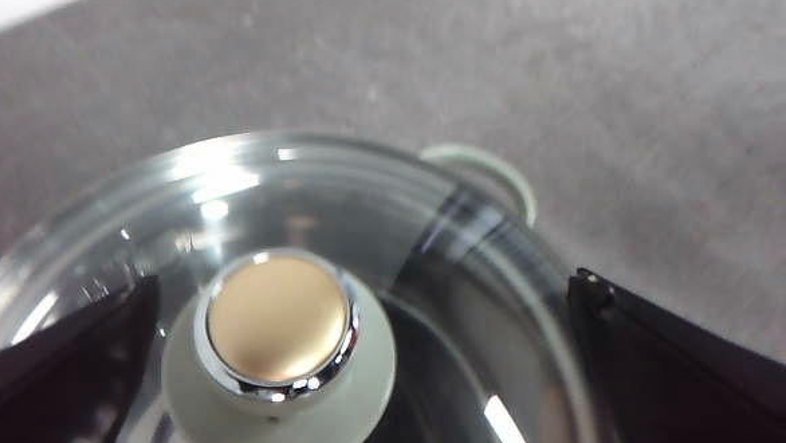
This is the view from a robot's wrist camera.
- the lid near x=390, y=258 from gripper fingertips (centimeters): 17
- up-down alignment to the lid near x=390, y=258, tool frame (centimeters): 7 down
